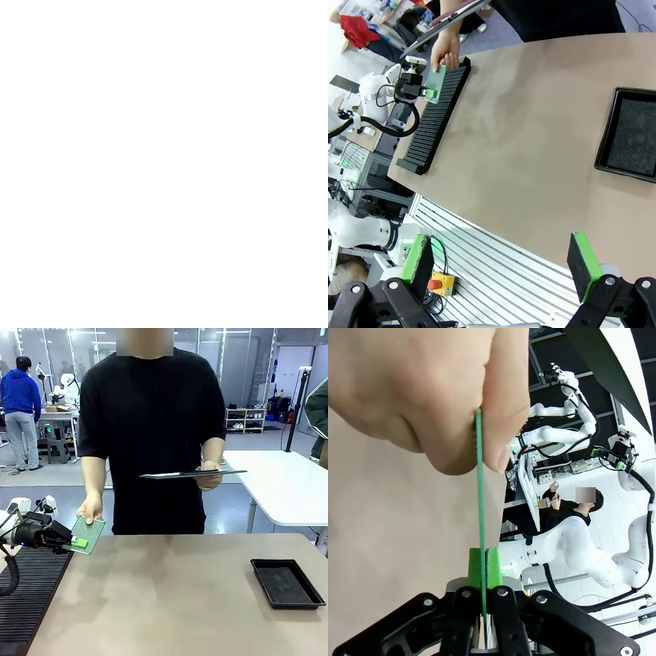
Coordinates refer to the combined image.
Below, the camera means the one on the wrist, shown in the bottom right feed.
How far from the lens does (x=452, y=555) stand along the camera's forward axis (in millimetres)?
408

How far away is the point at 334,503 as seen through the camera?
0.21 m

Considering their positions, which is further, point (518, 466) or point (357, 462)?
point (518, 466)

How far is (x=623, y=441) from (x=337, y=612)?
875mm

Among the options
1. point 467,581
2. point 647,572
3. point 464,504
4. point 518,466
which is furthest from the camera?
point 518,466

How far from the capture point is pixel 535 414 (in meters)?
2.55

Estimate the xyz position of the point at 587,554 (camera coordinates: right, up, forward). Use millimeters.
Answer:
(328, -213, 792)

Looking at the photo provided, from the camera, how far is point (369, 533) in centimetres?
24.7

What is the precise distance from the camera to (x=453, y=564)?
401 mm

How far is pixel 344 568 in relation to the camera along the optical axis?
20.0 cm

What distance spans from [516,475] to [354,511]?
5.905 ft

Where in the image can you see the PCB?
(480,506)

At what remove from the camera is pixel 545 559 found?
872 millimetres

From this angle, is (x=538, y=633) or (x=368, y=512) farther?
(x=368, y=512)

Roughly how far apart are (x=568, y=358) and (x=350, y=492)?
4.52 m

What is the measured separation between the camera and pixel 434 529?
0.38m

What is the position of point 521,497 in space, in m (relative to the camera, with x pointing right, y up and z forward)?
(0.254, -0.044, 2.153)

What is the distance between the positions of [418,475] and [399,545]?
0.417 ft
